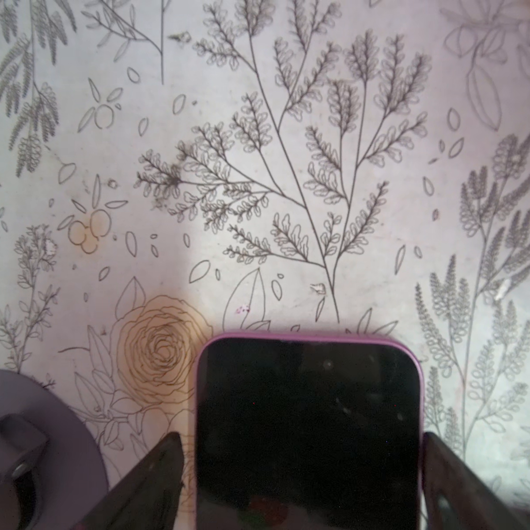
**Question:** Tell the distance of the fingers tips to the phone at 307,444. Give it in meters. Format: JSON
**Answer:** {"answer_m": 0.004}

